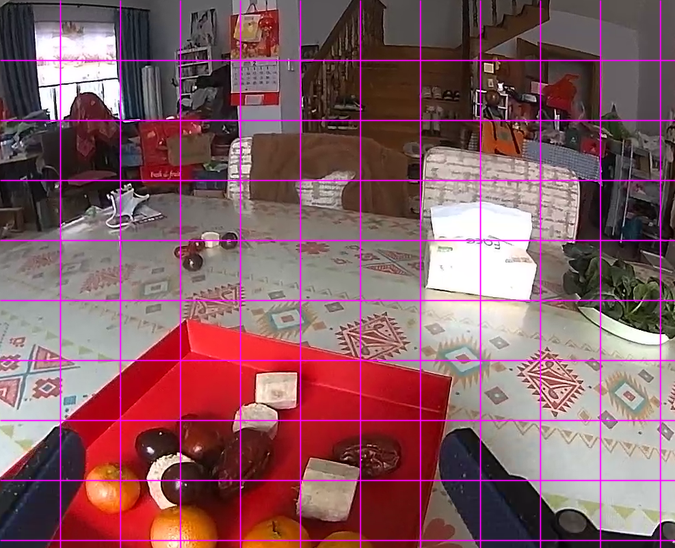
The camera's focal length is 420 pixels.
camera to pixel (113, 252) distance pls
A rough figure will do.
approximately 24 inches
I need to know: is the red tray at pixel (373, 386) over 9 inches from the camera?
yes
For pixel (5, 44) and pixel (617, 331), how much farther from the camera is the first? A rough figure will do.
approximately 121 inches
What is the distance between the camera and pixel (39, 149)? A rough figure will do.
approximately 108 inches
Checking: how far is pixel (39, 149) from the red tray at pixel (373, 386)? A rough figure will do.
approximately 143 inches
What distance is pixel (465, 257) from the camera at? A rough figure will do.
approximately 19 inches
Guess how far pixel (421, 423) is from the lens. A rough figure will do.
approximately 12 inches
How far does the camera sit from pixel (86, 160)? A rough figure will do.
approximately 120 inches
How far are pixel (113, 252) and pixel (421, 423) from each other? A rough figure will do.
approximately 21 inches
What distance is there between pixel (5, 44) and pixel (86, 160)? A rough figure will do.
approximately 114 inches
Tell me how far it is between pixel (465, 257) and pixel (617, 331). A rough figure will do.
approximately 9 inches
